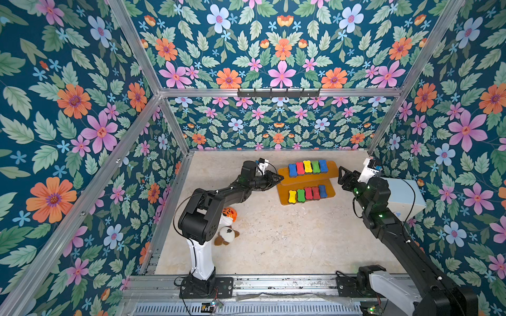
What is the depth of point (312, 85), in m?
0.943
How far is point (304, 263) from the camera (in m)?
0.816
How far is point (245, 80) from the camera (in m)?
0.927
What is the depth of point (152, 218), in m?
0.944
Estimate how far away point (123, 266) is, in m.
0.763
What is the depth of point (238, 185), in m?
0.776
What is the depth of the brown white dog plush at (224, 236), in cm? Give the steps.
Endpoints: (216, 244), (233, 228)
Actual span ~ 9.9 cm
Apparent span = sqrt((233 - 216)**2 + (244 - 228)**2) = 23 px
Focal length ~ 190 px
Depth = focal length * actual span / apparent span = 190 * 9.9 / 23 = 81.8 cm
